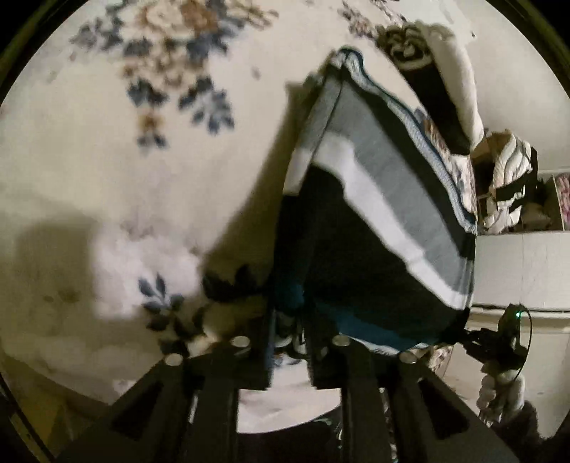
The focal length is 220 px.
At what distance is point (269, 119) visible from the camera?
0.15m

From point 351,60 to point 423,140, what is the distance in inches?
5.70

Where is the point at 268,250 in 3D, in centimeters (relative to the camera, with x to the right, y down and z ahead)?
(-1.4, 0.6, 15.6)

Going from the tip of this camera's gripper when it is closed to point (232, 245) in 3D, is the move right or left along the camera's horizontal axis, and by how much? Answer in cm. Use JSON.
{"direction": "left", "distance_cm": 3.7}

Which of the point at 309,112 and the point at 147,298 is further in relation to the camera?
the point at 309,112

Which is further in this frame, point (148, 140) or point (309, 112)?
point (309, 112)

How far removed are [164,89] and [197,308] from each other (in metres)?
0.16

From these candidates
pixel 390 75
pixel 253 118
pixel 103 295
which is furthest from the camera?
pixel 390 75

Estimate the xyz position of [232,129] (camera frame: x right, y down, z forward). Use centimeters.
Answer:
(-3.8, -7.7, 13.3)

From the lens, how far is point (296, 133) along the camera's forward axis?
16.1 centimetres

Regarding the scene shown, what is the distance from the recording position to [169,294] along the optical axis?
0.428 ft

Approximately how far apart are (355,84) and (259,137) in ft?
0.48

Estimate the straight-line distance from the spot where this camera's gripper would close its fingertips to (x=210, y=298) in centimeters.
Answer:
5.6

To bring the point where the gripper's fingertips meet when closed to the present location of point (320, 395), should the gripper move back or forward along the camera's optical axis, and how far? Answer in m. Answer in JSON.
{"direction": "forward", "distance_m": 0.060}

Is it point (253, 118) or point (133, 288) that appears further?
point (253, 118)

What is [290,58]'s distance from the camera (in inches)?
6.22

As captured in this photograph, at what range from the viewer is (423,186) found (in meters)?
0.24

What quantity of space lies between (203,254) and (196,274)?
0.01 metres

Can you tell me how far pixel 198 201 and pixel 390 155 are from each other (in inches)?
7.66

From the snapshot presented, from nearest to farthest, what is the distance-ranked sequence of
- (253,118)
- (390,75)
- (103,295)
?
(103,295)
(253,118)
(390,75)

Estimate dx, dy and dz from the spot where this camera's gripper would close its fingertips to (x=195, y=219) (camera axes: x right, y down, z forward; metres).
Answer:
(-0.059, -0.049, 0.001)

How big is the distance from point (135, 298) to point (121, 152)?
0.314 feet

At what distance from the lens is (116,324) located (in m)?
0.11

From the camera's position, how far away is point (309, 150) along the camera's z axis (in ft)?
0.47

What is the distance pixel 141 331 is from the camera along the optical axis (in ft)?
0.39

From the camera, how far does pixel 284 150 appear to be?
156 mm

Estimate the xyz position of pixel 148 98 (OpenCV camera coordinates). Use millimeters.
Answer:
(-92, -95, 99)
